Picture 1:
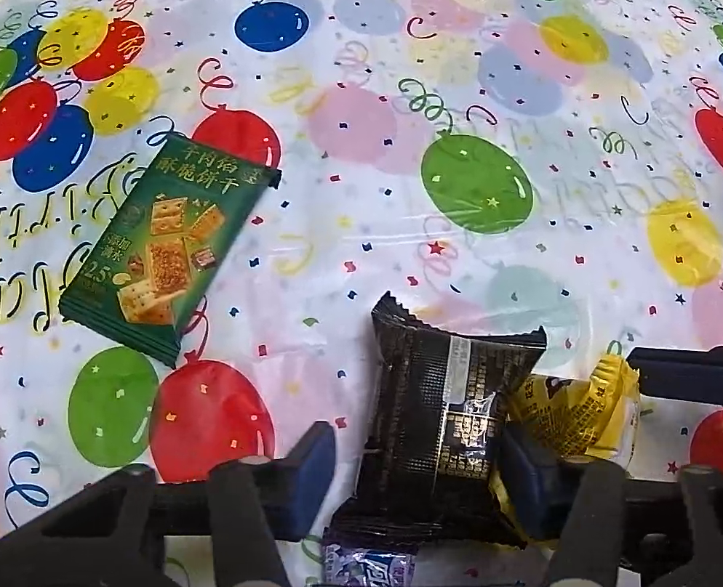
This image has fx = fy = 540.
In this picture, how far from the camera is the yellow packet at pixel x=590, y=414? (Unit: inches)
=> ~5.3 inches.
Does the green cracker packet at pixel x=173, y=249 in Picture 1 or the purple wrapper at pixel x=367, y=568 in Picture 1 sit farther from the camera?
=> The green cracker packet.
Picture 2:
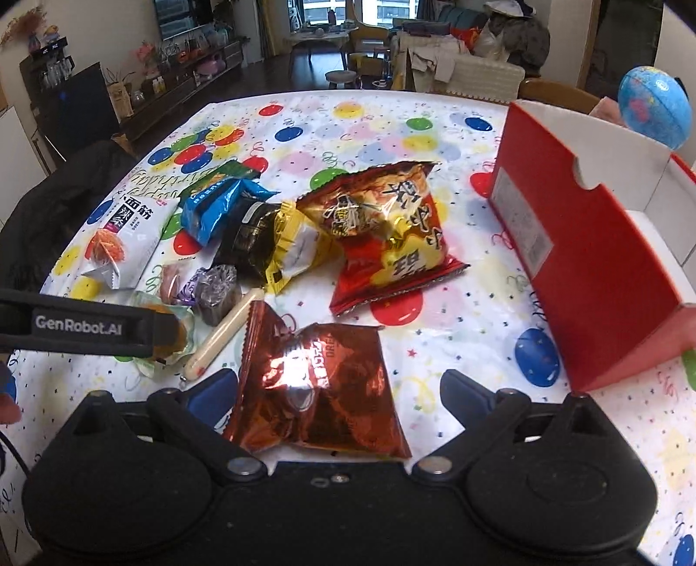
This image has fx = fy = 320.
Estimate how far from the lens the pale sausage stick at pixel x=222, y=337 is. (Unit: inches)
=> ~8.0 inches.
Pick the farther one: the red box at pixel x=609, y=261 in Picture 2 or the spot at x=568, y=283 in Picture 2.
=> The spot at x=568, y=283 in Picture 2.
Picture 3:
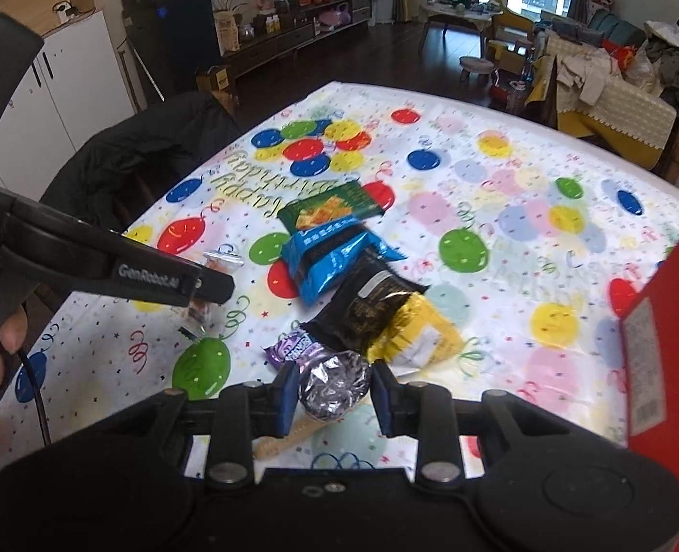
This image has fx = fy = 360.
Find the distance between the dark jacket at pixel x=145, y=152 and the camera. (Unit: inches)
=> ~18.4 inches.
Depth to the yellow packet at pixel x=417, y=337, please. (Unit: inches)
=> ~8.3 inches.
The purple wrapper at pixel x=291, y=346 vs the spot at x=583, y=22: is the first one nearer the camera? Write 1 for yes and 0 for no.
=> 1
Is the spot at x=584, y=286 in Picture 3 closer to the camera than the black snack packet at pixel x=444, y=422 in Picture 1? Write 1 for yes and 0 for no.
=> 0
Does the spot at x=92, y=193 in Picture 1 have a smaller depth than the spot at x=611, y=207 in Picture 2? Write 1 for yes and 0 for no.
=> 0
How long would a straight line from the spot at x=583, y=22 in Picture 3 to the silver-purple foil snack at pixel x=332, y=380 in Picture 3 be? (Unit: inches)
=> ~186.2 inches.
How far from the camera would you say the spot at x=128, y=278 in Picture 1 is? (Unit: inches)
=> ~7.0 inches.
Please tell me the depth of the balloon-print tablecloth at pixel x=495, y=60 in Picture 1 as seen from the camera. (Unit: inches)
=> ~10.1 inches.
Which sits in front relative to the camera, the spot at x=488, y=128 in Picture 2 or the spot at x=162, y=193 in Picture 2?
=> The spot at x=162, y=193 in Picture 2.
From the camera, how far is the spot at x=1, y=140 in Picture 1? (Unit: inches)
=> ~8.5 inches.
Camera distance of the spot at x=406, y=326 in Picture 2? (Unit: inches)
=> ~8.3 inches.
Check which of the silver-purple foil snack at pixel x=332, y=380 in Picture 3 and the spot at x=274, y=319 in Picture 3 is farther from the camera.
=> The spot at x=274, y=319 in Picture 3.
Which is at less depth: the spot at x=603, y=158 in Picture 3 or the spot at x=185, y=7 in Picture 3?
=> The spot at x=603, y=158 in Picture 3.
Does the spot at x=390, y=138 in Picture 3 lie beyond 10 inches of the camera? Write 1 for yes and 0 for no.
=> 1
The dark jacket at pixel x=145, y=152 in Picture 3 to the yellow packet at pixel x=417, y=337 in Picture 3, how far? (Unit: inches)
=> ~18.8 inches.
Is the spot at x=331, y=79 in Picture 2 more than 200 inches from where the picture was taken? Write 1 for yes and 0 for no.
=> 0
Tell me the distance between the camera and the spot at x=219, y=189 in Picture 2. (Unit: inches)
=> ~9.9 inches.
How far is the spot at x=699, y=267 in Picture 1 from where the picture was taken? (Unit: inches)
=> ~8.2 inches.
